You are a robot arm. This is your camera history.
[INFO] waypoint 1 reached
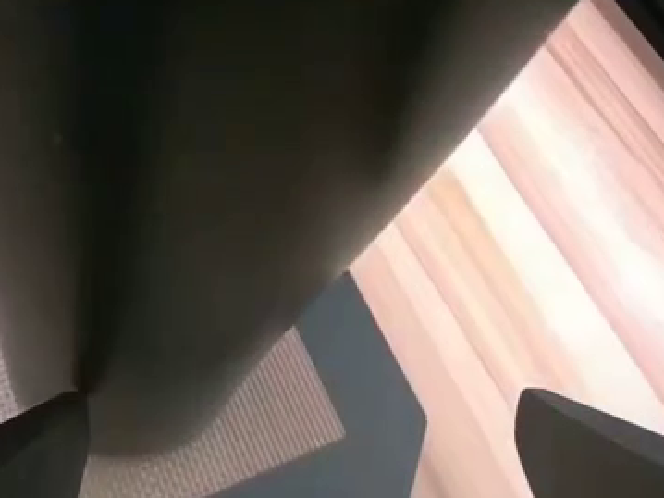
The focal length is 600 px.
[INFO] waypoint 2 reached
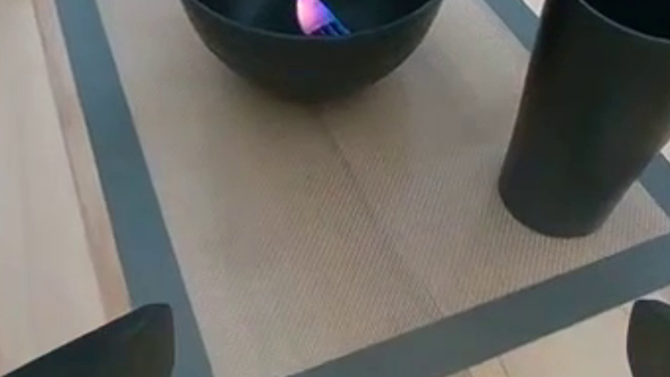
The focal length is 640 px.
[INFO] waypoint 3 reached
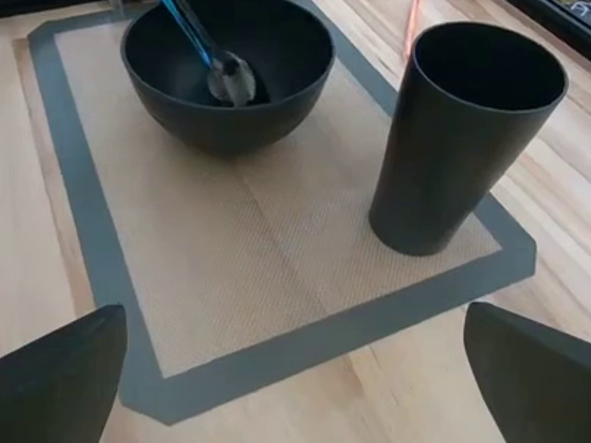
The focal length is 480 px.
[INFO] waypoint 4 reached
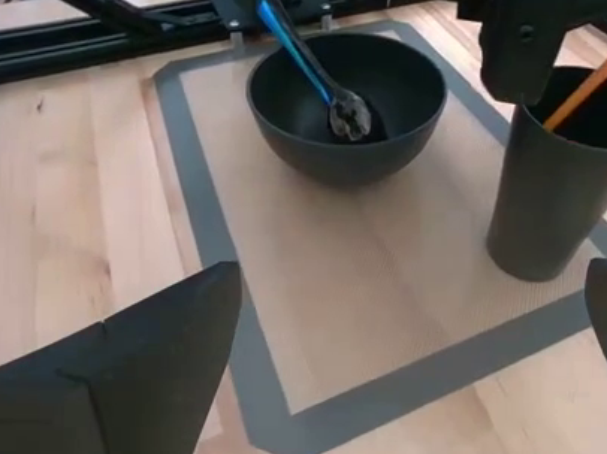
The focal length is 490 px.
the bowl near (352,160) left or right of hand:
Left
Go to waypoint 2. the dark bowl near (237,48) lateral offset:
Left by 6.4 cm
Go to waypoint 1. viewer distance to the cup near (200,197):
5.8 cm
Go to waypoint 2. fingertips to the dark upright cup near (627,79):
16.9 cm
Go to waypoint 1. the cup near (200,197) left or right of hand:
Left
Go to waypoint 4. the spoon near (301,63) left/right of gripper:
Left
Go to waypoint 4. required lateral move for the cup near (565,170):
Right
